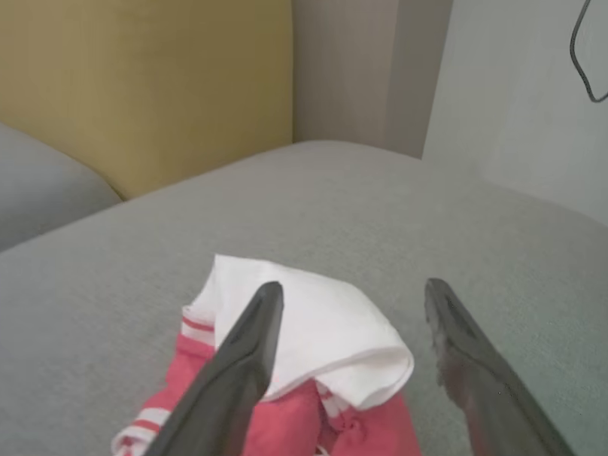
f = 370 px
- the spot at pixel (565,104) z distance from camera: 65.7 cm.
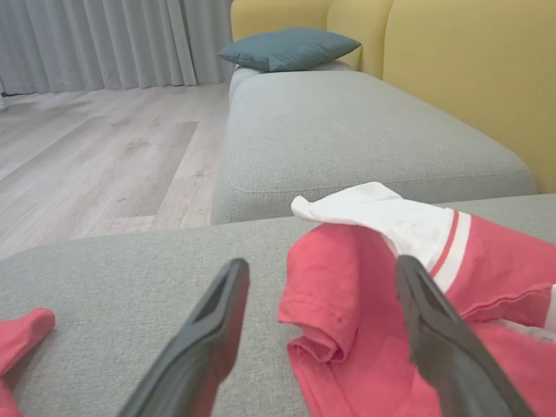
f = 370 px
- the teal cushion at (288,49) z distance from camera: 159.0 cm.
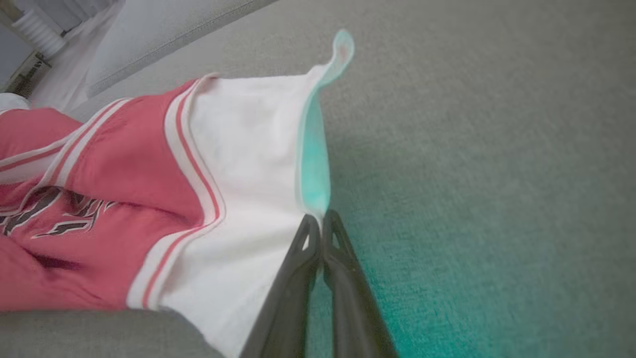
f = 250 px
- the sleeve at (248,148) z distance from camera: 13.2 cm.
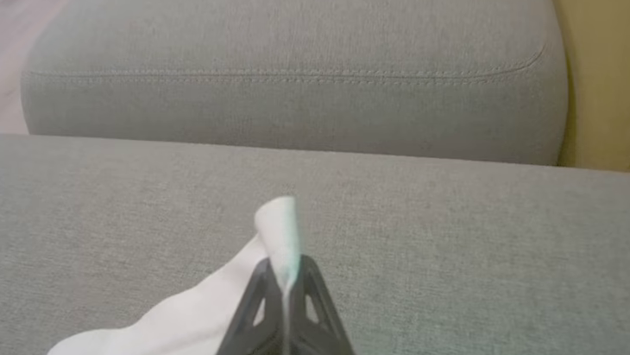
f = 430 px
- the spot at pixel (25,255) z distance from camera: 20.0 cm.
